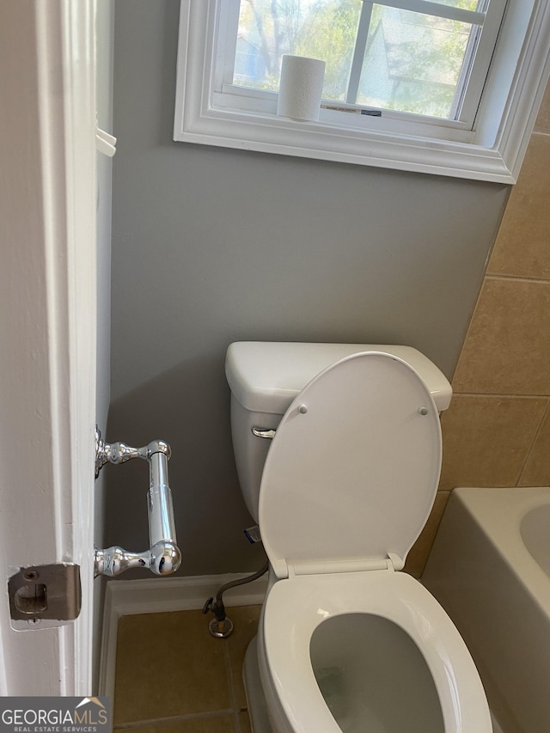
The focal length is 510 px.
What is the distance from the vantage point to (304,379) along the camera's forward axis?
1029mm

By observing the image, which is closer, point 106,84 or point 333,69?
point 106,84

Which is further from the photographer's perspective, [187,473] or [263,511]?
[187,473]

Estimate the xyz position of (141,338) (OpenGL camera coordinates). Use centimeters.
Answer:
(-30, 6, -113)

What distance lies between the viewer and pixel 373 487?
1111mm

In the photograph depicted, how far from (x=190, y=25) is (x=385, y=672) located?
1346 millimetres

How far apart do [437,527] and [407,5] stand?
136cm

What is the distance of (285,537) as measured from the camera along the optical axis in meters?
1.11

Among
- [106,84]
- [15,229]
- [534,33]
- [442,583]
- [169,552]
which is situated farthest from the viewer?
[442,583]

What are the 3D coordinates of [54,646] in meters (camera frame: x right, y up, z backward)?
(-0.17, -0.21, -0.39)

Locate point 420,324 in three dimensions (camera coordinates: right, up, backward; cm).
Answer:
(36, 10, -127)

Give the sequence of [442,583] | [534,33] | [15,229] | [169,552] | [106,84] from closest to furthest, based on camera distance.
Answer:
[15,229], [169,552], [106,84], [534,33], [442,583]

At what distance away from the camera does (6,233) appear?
10.5 inches

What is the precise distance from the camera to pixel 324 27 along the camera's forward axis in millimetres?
1104

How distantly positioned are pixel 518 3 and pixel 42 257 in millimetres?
1282

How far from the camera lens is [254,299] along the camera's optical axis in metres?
1.16

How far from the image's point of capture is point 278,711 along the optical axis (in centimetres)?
89

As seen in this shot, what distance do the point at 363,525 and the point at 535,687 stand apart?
550mm

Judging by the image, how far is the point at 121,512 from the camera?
1313mm

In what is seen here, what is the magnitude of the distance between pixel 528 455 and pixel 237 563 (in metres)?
0.90

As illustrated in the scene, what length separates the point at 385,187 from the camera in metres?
1.11

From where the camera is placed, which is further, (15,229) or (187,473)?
(187,473)

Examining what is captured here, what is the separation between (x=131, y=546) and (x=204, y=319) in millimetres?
657
